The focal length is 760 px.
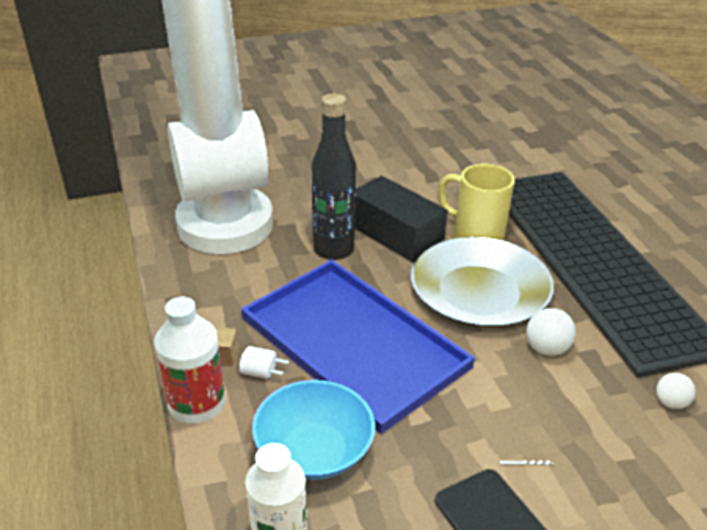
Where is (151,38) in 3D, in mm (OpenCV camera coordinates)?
(-702, -783, 2662)

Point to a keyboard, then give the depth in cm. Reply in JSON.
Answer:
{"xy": [612, 279], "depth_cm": 103.2}

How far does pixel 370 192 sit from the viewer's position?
43.91 inches

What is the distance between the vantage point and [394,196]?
3.630ft

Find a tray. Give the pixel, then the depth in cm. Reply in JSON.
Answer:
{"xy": [358, 341], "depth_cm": 94.9}

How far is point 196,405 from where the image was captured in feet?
2.703

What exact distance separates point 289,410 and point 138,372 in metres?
1.481

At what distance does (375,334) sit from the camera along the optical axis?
0.959 meters

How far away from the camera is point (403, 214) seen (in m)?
1.072

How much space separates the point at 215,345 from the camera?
2.640ft

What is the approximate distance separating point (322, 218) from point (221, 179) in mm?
146

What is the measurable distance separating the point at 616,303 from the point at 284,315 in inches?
16.91

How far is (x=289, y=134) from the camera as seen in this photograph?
4.516 ft

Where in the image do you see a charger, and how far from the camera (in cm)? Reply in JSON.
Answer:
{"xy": [259, 363], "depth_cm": 88.5}

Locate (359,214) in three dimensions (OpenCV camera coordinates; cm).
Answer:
(0.9, -7.4, 112.0)

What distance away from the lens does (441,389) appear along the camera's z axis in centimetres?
88.7
